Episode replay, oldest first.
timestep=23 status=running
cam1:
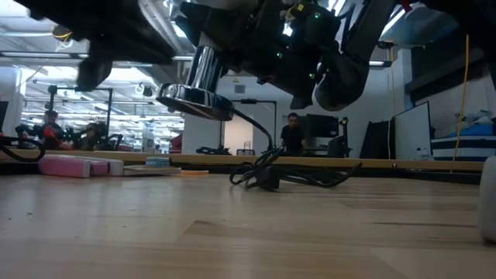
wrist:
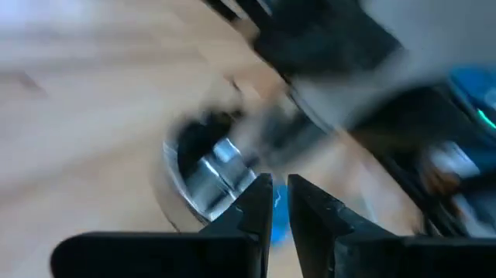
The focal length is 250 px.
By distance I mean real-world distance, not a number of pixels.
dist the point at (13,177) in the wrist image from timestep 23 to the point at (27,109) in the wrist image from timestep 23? roughly 67 mm
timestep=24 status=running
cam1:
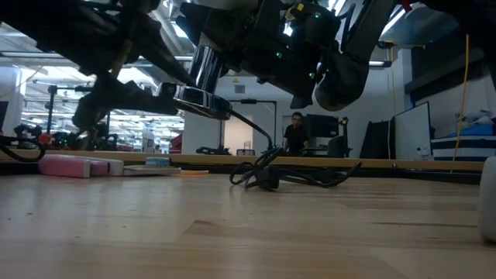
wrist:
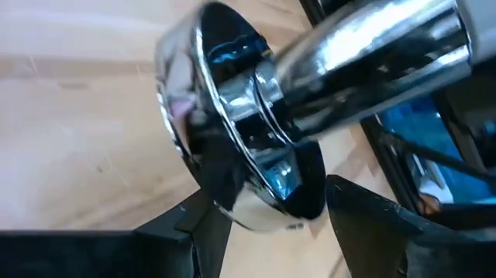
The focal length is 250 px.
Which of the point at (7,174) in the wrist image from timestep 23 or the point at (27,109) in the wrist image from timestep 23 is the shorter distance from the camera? the point at (7,174) in the wrist image from timestep 23
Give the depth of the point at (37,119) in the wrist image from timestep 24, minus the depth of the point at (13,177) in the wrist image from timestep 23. -43 mm
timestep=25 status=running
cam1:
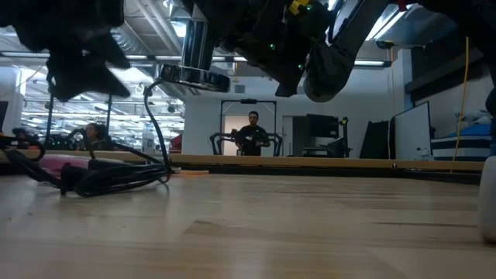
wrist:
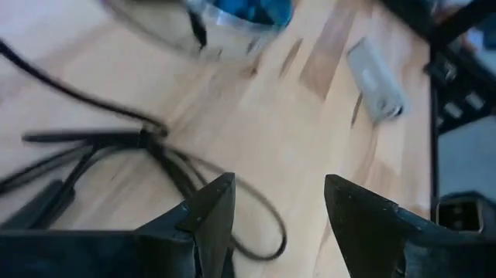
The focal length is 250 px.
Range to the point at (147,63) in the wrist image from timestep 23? roughly 343 mm
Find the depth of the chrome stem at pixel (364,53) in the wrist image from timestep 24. roughly 76 mm
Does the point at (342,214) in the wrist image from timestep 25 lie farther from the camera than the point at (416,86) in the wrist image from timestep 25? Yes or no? no
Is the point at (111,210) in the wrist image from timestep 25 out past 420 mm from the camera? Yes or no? no
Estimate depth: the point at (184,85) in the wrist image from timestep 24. roughly 71 mm
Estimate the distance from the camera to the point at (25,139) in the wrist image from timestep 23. roughly 206 mm
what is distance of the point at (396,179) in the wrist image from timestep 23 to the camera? roughly 588 mm
